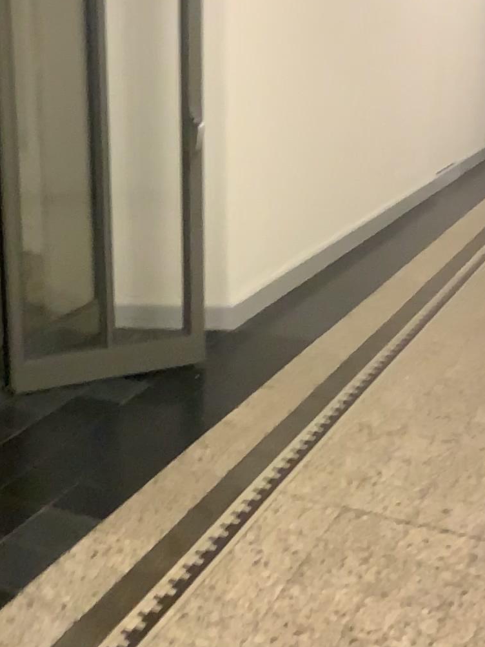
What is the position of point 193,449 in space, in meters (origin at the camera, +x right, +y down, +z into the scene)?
(-0.17, 0.42, 3.48)

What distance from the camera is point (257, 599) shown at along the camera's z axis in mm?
2650

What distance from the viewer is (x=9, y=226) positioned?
423 centimetres

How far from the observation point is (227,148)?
450cm

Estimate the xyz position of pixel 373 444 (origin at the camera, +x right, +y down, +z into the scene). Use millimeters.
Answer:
(439, 406, 3550)

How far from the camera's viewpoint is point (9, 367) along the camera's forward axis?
156 inches

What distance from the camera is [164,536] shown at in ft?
9.60

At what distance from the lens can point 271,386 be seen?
13.2 feet

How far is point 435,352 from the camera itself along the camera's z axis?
4.42 meters

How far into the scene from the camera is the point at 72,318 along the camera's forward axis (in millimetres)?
4372

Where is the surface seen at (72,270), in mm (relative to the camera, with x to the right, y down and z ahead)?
(-784, -245, 4683)

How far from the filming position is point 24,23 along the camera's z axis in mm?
4534
